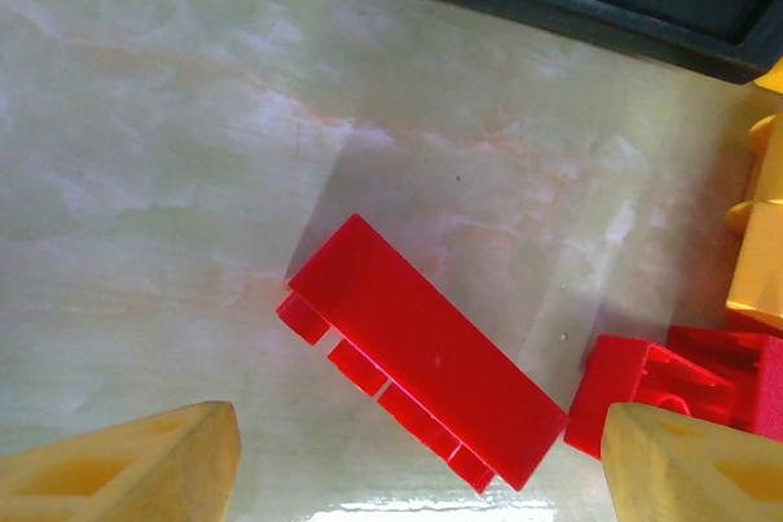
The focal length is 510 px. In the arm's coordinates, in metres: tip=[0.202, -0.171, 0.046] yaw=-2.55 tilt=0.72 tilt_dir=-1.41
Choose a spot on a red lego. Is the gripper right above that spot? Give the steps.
Red lego: pixel (456, 393)
Going straight down, the gripper lands at: (414, 394)
Offset right in the image: about 0.009 m
Offset up in the image: about 0.000 m
Image right, in the arm's axes = (cos(yaw), sin(yaw)) = (cos(-2.55), sin(-2.55)) = (-0.830, -0.558)
Image up, in the arm's axes = (-sin(yaw), cos(yaw)) = (0.558, -0.830)
Move = offset right * image right + offset up * image up = 0.009 * (-0.830, -0.558) + 0.000 * (0.558, -0.830) = (-0.007, -0.005) m
New position = tip + move = (0.202, -0.171) + (-0.007, -0.005) = (0.195, -0.176) m
Length of the move = sqrt((-0.007)^2 + (-0.005)^2) = 0.009 m
Lined up (within 0.02 m)? 0.009 < 0.02, so yes
